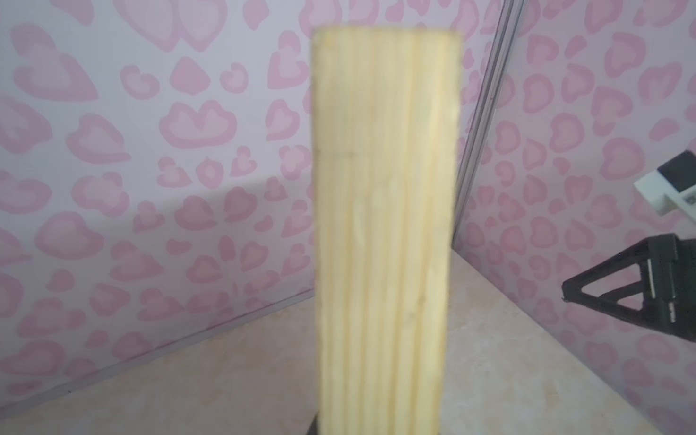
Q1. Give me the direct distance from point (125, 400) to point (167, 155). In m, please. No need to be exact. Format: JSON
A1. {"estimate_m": 0.38}

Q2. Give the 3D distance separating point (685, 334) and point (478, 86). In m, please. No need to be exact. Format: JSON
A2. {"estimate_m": 0.63}

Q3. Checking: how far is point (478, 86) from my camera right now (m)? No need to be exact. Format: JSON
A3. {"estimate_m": 0.72}

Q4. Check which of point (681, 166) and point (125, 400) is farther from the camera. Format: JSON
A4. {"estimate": "point (125, 400)"}

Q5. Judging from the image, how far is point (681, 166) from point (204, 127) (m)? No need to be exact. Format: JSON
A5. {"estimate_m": 0.56}

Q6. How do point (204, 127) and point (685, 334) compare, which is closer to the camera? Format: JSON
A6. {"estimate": "point (685, 334)"}

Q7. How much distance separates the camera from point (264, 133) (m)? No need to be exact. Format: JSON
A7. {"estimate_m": 0.54}

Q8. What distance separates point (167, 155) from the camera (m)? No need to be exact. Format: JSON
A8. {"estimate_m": 0.49}

